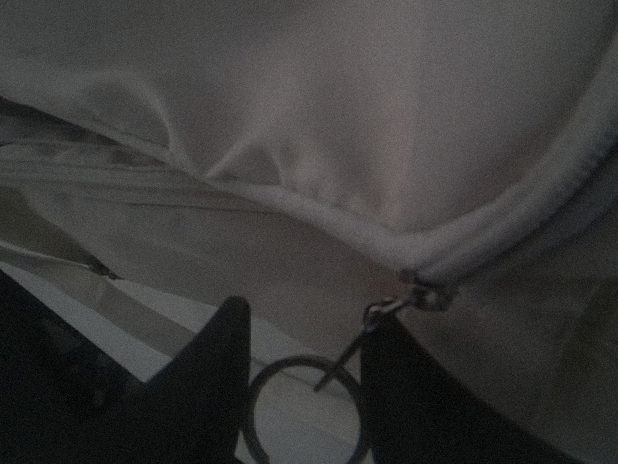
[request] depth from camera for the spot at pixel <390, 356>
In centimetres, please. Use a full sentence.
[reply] From the lens, the spot at pixel <390, 356> is about 8.7 cm away.
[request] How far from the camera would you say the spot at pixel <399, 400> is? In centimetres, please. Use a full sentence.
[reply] The spot at pixel <399, 400> has a depth from the camera of 7.9 cm.
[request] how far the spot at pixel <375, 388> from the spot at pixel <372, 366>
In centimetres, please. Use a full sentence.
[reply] The segment joining the spot at pixel <375, 388> and the spot at pixel <372, 366> has a length of 0.7 cm.
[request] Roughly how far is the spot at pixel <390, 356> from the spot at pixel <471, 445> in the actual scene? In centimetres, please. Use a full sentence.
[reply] The Euclidean distance from the spot at pixel <390, 356> to the spot at pixel <471, 445> measures 2.6 cm.
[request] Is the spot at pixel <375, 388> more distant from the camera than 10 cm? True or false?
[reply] false
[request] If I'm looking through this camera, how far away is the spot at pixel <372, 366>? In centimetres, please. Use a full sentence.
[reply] In this image, the depth of the spot at pixel <372, 366> is roughly 8.7 cm.
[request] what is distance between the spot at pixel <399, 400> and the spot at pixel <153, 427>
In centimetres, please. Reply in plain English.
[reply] Straight-line distance, the spot at pixel <399, 400> to the spot at pixel <153, 427>: 3.9 cm.
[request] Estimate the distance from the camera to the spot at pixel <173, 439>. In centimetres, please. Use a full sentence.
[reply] The camera sees the spot at pixel <173, 439> at a depth of 6.2 cm.
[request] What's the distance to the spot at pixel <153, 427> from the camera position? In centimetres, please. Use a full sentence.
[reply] The depth at the spot at pixel <153, 427> is 6.5 cm.
